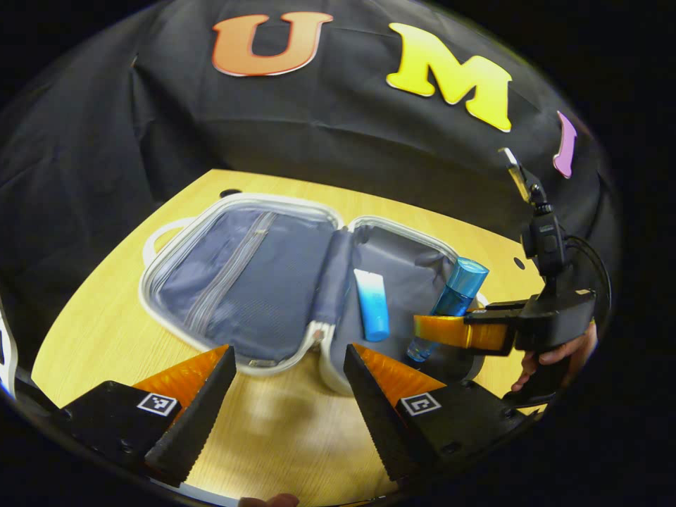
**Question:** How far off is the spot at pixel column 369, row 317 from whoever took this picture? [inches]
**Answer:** 10 in

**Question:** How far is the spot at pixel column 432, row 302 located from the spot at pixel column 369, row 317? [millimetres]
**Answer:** 144 mm

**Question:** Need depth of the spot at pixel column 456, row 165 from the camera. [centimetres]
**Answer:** 47 cm

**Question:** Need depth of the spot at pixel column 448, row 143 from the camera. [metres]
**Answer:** 0.43 m

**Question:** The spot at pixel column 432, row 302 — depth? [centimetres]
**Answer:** 33 cm

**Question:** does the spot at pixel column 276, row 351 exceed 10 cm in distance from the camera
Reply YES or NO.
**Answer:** YES

